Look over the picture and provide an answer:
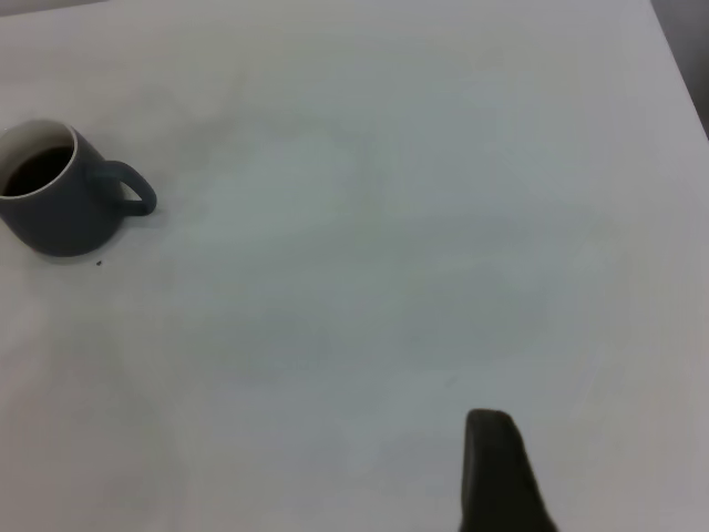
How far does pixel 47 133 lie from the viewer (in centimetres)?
54.6

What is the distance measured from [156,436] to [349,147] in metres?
0.293

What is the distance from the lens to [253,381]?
503mm

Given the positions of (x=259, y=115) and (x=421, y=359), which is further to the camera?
(x=259, y=115)

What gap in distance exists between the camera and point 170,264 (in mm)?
561

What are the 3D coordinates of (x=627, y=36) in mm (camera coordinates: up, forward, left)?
(224, 645, -264)

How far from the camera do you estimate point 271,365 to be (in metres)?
0.509

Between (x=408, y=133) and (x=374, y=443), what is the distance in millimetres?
283

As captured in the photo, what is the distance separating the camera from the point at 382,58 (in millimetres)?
657

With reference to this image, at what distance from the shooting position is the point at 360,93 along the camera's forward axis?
0.637 meters

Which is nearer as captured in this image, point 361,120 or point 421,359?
point 421,359

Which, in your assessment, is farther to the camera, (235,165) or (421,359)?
(235,165)

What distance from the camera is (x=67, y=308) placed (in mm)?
549

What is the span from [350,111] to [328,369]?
255 millimetres

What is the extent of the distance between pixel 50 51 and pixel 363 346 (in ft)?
1.532

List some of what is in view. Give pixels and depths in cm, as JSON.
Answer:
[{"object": "grey cup", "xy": [62, 212], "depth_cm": 51.8}]

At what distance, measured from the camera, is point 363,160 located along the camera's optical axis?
1.960 ft

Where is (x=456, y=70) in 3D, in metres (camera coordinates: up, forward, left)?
(0.191, 0.641, -0.103)
